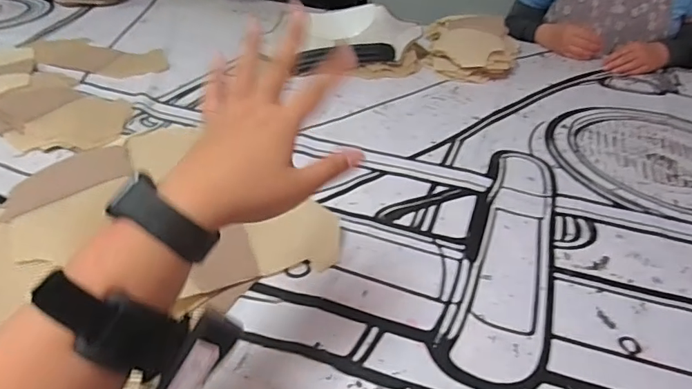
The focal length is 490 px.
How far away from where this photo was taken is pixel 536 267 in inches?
22.01

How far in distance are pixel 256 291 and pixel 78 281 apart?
0.264 m

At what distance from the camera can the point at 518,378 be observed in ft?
1.456

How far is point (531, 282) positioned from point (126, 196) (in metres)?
0.432

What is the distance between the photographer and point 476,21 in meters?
1.148

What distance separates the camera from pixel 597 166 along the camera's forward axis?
75.2 cm

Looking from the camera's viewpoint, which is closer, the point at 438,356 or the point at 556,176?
the point at 438,356

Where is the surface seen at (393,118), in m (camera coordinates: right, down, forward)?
(0.088, -0.137, 0.867)

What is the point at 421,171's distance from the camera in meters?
0.715

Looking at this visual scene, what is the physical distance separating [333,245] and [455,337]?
0.169 meters

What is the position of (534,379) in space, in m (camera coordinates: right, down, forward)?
(0.172, 0.167, 0.442)

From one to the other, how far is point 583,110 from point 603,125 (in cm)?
6.4

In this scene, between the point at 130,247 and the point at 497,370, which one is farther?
the point at 497,370

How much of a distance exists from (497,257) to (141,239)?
41.7 centimetres

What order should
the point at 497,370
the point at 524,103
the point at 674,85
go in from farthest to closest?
the point at 674,85, the point at 524,103, the point at 497,370

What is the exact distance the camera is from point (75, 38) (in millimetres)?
1144

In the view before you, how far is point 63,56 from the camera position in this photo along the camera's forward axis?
105.2 cm

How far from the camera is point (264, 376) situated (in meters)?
0.439

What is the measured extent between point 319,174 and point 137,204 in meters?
0.109

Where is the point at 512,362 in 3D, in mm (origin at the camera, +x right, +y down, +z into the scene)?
(157, 157, 458)

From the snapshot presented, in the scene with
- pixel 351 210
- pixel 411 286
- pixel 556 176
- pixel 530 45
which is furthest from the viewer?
pixel 530 45

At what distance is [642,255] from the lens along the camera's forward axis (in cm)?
57.4

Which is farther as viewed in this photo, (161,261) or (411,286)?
(411,286)
